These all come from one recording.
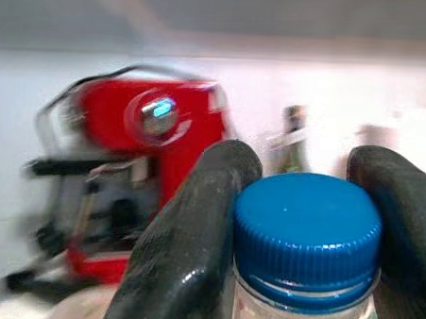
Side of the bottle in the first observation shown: right.
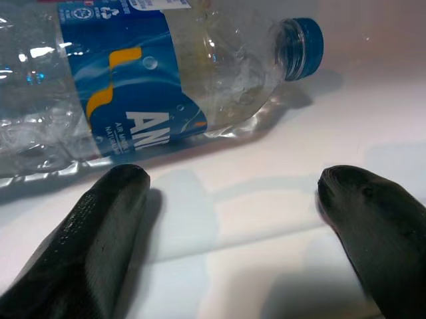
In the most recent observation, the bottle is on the left.
